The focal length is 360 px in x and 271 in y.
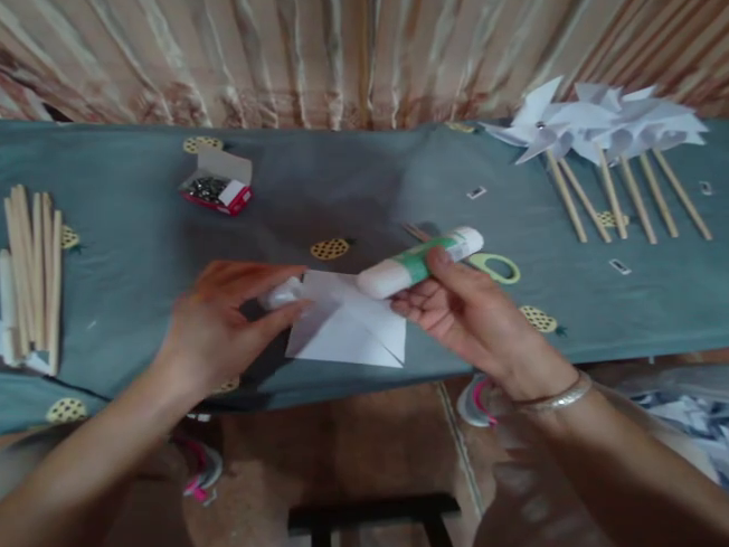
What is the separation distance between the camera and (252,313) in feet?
0.828

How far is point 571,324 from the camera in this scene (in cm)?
34.2

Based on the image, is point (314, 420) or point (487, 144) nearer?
point (487, 144)

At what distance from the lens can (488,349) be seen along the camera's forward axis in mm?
246

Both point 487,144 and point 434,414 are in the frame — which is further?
point 434,414

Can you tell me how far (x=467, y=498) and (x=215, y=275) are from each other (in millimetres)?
734

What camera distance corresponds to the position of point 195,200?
336mm

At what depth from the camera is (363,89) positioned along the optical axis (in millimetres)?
627

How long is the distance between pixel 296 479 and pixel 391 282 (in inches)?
25.35

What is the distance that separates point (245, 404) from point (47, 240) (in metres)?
0.268

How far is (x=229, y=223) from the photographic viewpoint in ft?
1.110

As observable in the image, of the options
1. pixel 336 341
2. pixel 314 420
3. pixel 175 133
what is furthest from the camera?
pixel 314 420

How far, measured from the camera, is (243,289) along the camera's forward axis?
23.0 centimetres

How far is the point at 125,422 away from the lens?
0.200 m

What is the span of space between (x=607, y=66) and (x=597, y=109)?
1.477 ft

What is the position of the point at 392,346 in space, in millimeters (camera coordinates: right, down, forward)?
(24, 84, 310)

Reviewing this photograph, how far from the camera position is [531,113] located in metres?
0.406

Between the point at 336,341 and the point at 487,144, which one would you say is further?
the point at 487,144

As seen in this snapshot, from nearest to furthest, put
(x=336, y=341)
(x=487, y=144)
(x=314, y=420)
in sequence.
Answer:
1. (x=336, y=341)
2. (x=487, y=144)
3. (x=314, y=420)

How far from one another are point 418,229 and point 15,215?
14.74 inches

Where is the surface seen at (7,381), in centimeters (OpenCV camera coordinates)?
(-27.0, 10.8, 26.2)

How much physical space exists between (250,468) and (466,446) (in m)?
0.410

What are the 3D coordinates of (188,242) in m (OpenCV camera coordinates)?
(-0.165, -0.039, 0.329)
